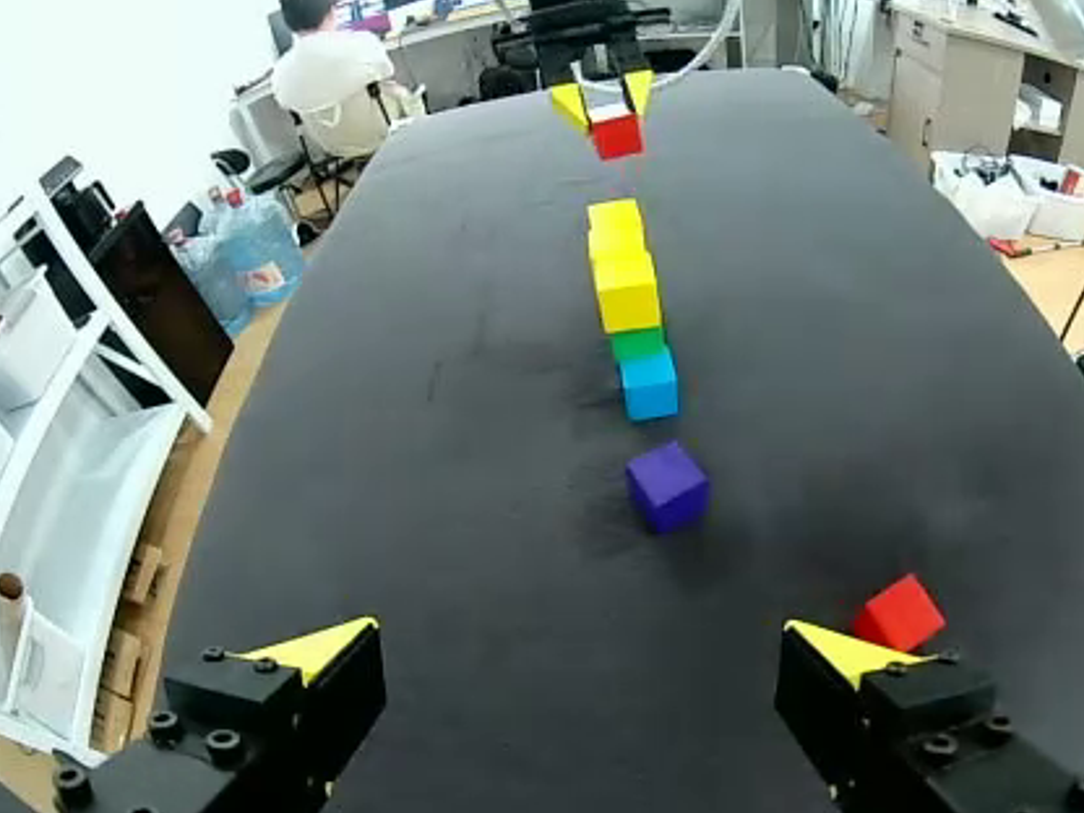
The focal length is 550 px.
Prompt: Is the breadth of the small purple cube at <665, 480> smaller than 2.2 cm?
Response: no

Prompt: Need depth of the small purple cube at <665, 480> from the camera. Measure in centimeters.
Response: 26.8 cm

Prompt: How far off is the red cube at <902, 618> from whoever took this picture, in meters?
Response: 0.203 m

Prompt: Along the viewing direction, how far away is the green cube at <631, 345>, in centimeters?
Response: 31.0 cm

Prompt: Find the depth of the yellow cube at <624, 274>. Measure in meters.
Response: 0.277 m

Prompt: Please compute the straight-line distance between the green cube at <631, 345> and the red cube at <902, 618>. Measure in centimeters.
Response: 20.5 cm

